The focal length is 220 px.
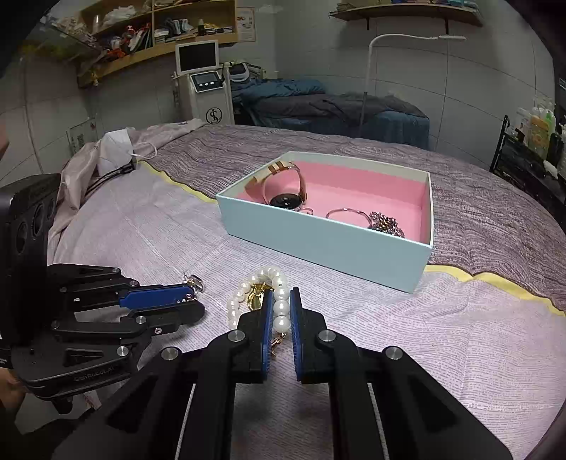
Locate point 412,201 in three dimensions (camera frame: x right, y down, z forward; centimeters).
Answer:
(16.6, -4.7, 24.0)

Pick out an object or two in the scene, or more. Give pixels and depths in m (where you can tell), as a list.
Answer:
- brown-strapped watch (286, 191)
- gold ring (256, 299)
- dark chain (387, 222)
- screen-topped machine (205, 81): 1.216 m
- silver bangle (347, 212)
- pale blue box (318, 243): 0.172 m

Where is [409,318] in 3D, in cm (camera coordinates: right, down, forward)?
(9.1, 5.8, 13.0)

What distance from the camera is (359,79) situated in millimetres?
1348

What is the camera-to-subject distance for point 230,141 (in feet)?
1.73

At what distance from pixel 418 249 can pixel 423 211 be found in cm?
10.9

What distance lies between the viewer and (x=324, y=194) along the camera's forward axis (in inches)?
11.21

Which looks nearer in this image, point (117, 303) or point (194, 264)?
point (117, 303)

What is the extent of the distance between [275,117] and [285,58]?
1545 millimetres

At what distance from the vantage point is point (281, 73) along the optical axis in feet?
7.32

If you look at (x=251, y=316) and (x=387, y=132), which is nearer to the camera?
(x=251, y=316)

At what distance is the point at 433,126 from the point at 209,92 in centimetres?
157.2

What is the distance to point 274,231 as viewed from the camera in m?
0.19

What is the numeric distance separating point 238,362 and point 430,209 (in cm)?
17.8

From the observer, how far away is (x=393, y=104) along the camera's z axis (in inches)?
32.83

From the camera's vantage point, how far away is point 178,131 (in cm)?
63.0

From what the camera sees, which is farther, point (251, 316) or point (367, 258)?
point (367, 258)

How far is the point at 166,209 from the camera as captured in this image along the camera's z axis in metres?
0.29
